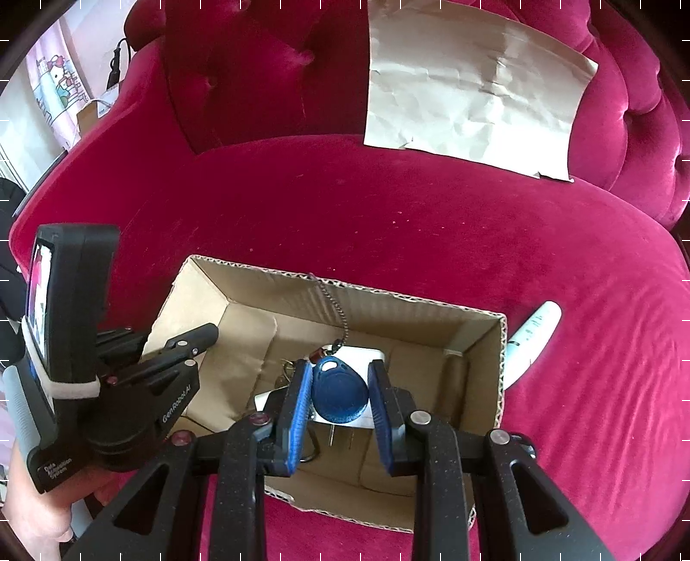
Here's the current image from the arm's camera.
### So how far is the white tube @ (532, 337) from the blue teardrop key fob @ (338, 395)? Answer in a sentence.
It comes to 15 cm.

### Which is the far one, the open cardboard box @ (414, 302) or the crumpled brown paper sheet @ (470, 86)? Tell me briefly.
The crumpled brown paper sheet, I'd say.

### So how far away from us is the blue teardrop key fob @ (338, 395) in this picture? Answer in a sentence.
That's 11 cm.

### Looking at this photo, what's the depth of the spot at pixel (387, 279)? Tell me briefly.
About 22 cm.

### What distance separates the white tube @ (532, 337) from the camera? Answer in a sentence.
I'd estimate 16 cm.

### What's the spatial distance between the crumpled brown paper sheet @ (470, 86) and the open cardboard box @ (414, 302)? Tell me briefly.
Just about 33 cm.

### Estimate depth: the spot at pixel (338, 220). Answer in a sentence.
It's roughly 26 cm from the lens.

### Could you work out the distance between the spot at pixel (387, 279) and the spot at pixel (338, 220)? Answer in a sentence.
That's roughly 8 cm.

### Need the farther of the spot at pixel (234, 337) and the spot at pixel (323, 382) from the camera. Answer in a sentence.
The spot at pixel (234, 337) lies farther out.

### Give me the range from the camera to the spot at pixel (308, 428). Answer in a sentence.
It's 17 cm away.

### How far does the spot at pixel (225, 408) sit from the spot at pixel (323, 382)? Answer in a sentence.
My estimate is 12 cm.

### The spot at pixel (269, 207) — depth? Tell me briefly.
Maybe 28 cm.

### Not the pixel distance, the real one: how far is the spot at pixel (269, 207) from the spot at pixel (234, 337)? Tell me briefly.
Roughly 15 cm.

